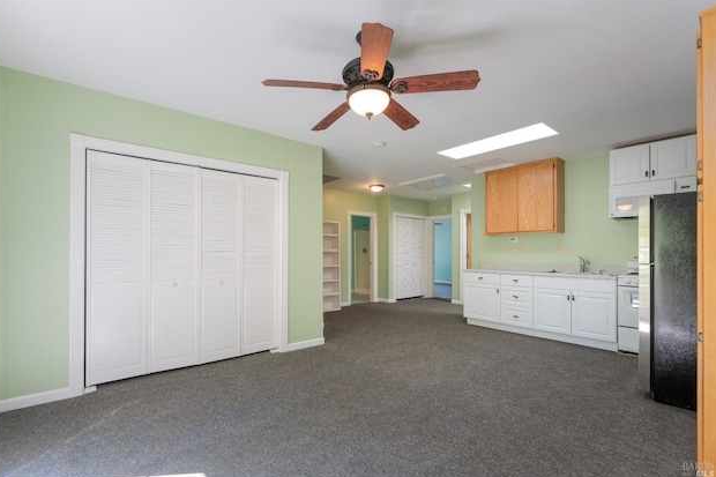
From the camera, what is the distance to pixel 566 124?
353cm

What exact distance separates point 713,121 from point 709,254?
1.64ft

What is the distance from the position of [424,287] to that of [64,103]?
7545mm

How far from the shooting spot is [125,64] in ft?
7.99

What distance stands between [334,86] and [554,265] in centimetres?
453

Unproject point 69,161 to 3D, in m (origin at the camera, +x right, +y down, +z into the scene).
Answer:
(-2.33, -0.63, 2.72)

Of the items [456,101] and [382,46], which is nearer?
[382,46]

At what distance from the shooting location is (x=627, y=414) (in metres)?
2.48

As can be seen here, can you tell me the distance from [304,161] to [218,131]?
1.05 meters

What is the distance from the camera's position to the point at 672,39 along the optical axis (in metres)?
2.14

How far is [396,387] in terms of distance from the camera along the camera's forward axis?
2.93 meters

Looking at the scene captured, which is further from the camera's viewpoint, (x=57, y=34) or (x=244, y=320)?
(x=244, y=320)

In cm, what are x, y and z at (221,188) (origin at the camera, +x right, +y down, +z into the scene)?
(-144, -52, 356)

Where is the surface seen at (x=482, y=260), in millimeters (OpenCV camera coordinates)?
(2191, 385, 6056)

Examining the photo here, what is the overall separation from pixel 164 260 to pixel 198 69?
175 centimetres

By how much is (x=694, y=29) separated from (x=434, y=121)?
1888 millimetres

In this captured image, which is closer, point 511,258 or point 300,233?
point 300,233

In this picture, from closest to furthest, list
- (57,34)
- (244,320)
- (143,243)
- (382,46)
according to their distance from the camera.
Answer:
(382,46), (57,34), (143,243), (244,320)

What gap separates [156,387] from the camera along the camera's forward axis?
2.88 meters

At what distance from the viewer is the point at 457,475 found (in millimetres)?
1799

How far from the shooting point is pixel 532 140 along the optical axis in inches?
160

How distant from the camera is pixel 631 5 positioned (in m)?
1.85

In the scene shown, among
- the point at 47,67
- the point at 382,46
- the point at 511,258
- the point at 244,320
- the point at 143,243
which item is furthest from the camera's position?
the point at 511,258
